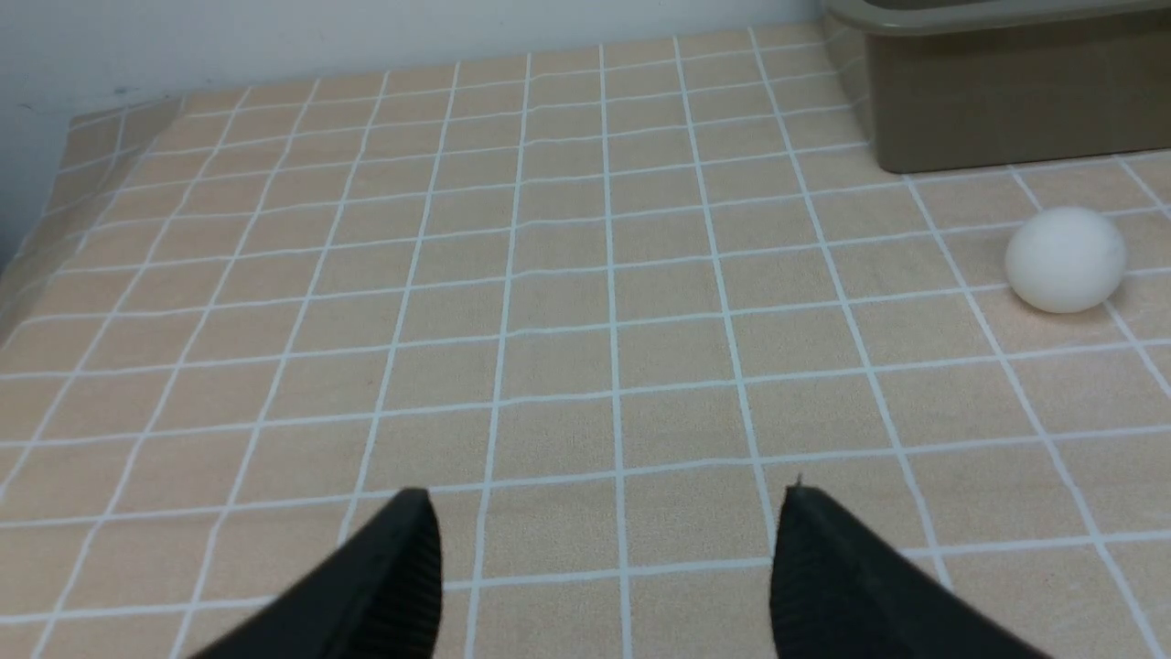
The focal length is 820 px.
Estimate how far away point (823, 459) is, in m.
0.27
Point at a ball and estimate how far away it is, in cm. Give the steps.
Pixel: (1065, 259)
Edge pixels: (1066, 206), (1066, 313)
Size in pixels = 313 − 206 = 107 px
Real size ≈ 4.0 cm
Depth = focal length × real size / size in pixels = 820 × 4.0 / 107 = 30.7 cm
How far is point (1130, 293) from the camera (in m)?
0.33
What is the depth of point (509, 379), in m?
0.32
